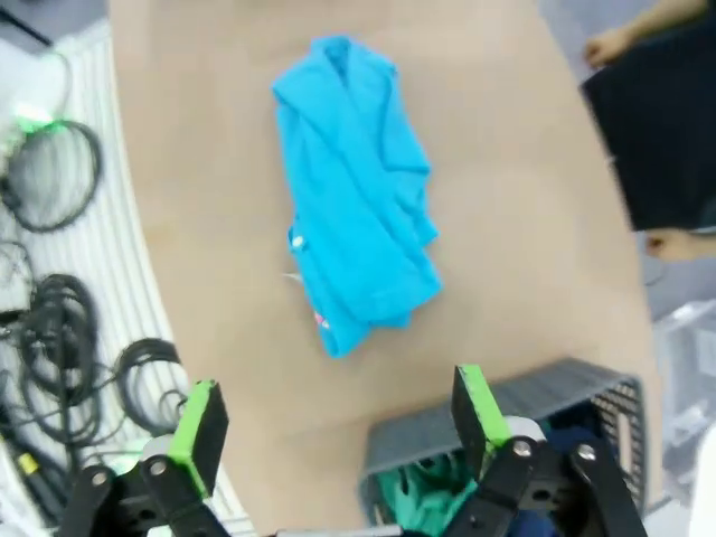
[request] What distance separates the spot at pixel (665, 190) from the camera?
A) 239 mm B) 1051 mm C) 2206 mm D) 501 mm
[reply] D)
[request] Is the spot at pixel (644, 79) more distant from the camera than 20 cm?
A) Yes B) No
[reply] A)
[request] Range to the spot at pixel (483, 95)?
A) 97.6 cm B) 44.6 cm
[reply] B)
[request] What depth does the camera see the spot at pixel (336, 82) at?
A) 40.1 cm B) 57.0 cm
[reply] A)
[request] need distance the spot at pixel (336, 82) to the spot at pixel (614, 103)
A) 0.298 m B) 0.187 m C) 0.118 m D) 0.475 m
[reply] D)
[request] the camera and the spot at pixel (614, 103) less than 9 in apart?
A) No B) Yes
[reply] A)
